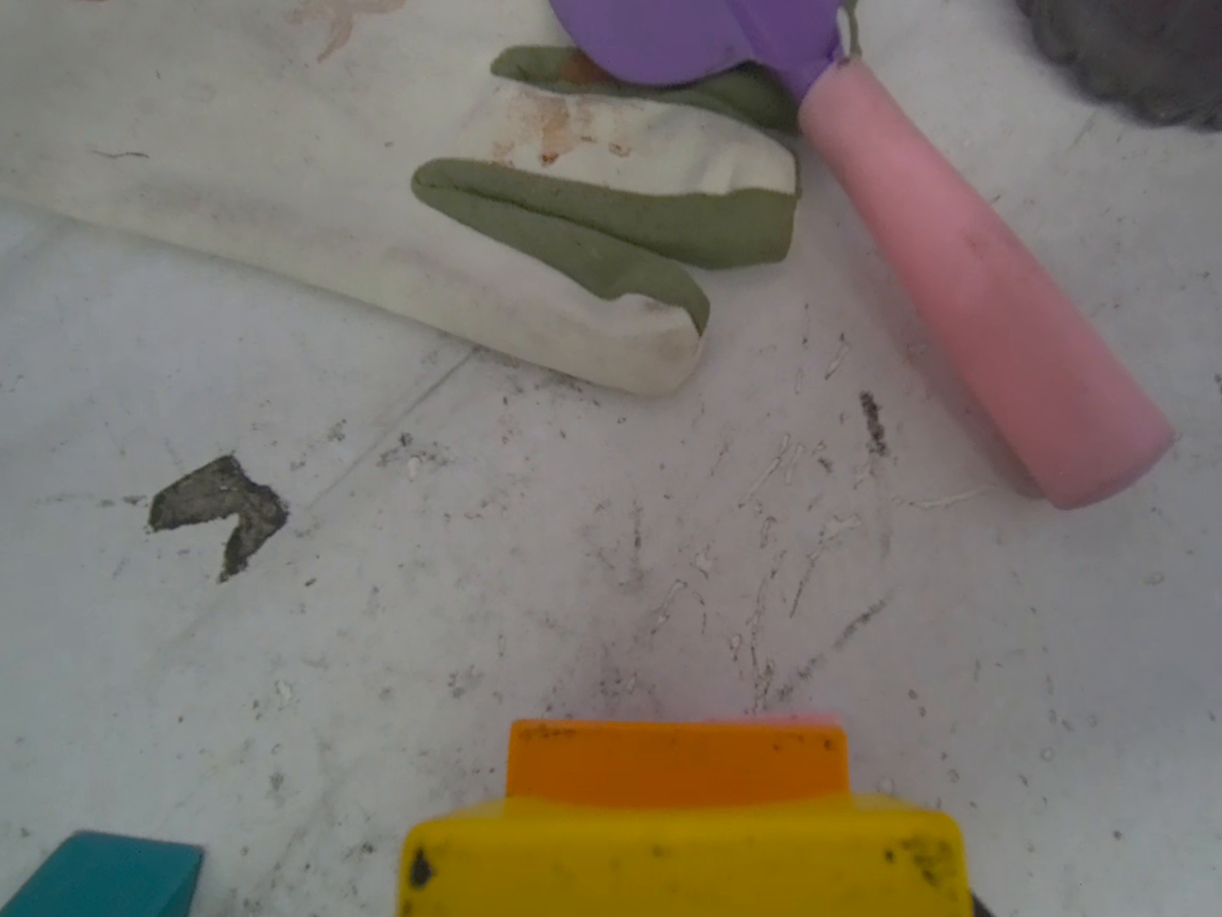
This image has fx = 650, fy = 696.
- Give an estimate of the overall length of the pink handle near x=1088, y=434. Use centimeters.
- about 10 centimeters
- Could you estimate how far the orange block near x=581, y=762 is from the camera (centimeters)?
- about 11 centimeters
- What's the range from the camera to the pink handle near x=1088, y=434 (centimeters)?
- about 13 centimeters
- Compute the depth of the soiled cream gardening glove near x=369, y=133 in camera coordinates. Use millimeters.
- about 166 millimeters
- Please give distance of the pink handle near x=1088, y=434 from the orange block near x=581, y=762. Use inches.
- about 4 inches
